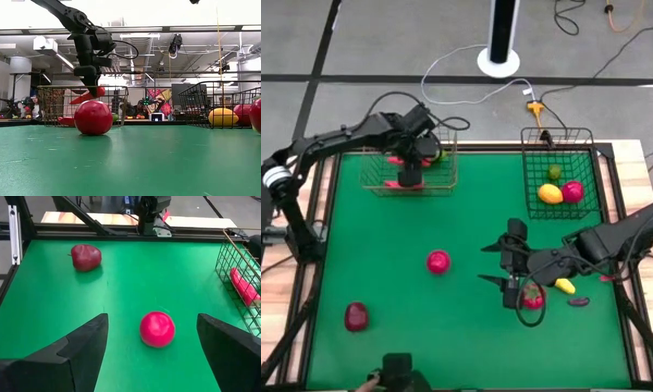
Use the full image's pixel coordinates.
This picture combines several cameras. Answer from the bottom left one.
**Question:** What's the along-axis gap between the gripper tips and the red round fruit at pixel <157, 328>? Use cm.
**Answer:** 18.7 cm.

